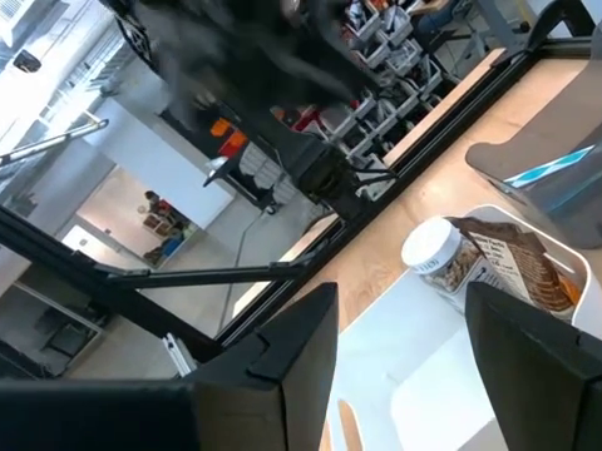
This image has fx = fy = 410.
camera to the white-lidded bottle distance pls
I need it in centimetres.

28

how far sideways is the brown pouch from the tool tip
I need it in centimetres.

8 to the right

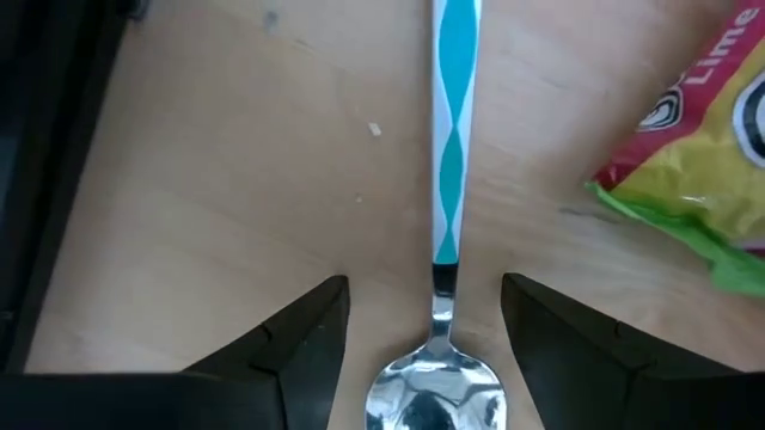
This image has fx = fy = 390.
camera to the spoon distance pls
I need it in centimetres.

11

